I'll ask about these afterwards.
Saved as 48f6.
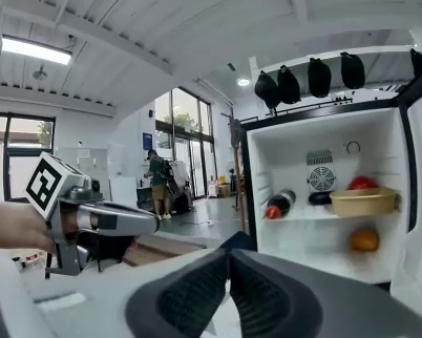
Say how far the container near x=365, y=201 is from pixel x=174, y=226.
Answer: The distance from the container near x=365, y=201 to pixel x=174, y=226 is 2.99 m.
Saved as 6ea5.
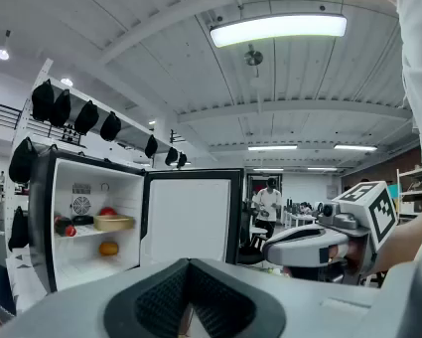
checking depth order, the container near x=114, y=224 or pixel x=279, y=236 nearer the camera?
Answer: Of the container near x=114, y=224 and pixel x=279, y=236, nearest the camera position is pixel x=279, y=236.
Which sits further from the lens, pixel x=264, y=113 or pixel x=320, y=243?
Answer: Of pixel x=320, y=243 and pixel x=264, y=113, the more distant from the viewpoint is pixel x=264, y=113.
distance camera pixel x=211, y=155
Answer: Along the camera's viewing axis, pixel x=211, y=155 is 4.32 m out.
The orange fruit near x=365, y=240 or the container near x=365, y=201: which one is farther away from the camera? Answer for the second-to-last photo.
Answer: Between the orange fruit near x=365, y=240 and the container near x=365, y=201, the greater distance from the camera belongs to the orange fruit.
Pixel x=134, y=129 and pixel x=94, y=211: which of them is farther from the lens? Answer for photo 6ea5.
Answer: Comparing pixel x=94, y=211 and pixel x=134, y=129, the more distant object is pixel x=134, y=129.
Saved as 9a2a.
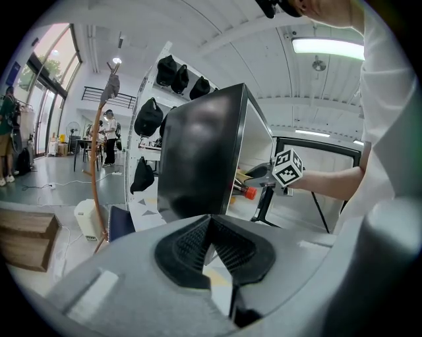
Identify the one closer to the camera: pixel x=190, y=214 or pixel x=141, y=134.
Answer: Of pixel x=190, y=214 and pixel x=141, y=134, the lower depth value goes to pixel x=190, y=214.
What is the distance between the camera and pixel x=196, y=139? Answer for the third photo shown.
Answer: The distance between the lens and pixel x=196, y=139 is 0.25 m.
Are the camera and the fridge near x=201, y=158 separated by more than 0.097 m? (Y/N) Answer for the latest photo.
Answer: Y
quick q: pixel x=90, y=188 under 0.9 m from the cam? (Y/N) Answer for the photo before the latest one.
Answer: Y
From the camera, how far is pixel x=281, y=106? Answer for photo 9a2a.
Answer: Pixel x=281, y=106 has a depth from the camera of 2.29 m.
